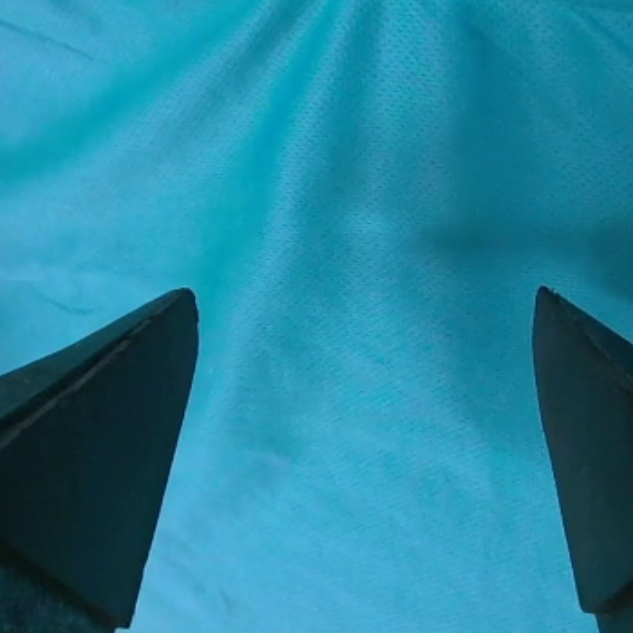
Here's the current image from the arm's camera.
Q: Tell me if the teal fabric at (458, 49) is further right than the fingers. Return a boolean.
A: true
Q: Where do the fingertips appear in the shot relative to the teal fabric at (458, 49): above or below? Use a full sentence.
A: The fingertips appear below the teal fabric at (458, 49) in the shot.
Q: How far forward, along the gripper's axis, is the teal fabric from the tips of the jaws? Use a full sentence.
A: Ignoring sideways offset, the teal fabric is ahead of the fingertips along the gripper's pointing direction by 4.6 cm.
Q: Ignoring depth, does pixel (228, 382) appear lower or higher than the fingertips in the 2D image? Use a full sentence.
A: Pixel (228, 382) is lower in the 2D image.
